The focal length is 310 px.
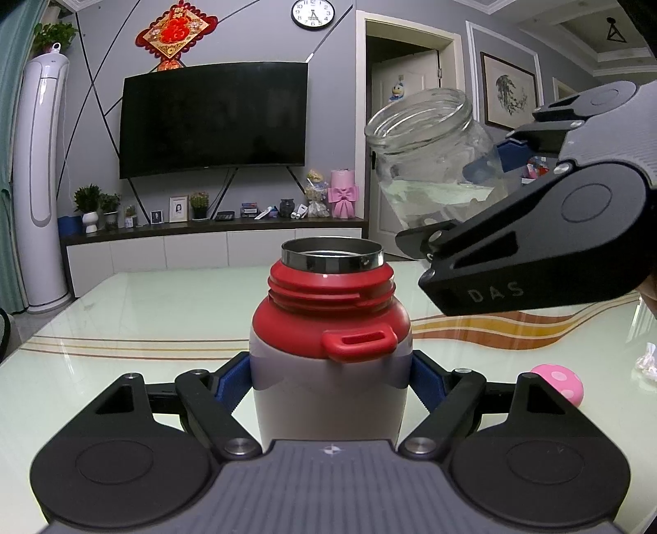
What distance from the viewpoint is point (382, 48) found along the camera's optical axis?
7.135 ft

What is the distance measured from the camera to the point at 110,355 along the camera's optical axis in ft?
0.899

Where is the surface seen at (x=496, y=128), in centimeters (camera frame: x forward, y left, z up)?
(193.9, -130.8, 122.8)

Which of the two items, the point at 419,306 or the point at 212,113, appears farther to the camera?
the point at 212,113

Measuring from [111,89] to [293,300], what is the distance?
232.7 cm

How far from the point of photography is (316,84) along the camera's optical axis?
1650 mm

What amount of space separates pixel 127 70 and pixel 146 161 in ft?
2.492

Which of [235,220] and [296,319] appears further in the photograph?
[235,220]

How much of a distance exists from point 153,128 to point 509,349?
196.2 centimetres

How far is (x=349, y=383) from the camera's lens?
103 millimetres

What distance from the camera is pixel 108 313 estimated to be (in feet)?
1.221

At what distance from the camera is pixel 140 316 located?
0.373 metres

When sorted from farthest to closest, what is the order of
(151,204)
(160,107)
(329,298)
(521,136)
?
(151,204)
(160,107)
(521,136)
(329,298)

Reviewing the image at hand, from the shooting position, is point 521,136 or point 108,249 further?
point 108,249

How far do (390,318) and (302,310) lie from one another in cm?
3.3

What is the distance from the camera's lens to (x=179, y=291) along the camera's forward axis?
18.61 inches

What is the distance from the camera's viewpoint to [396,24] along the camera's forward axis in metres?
1.590

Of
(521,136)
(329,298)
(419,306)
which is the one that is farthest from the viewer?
(419,306)

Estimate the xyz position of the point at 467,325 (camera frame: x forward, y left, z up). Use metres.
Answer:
(0.372, -0.178, -0.055)

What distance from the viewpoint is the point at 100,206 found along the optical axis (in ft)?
5.104

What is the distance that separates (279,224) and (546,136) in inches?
61.00

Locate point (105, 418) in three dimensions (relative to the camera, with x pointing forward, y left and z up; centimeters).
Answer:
(6.2, 6.2, -3.7)

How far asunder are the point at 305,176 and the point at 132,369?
1750mm
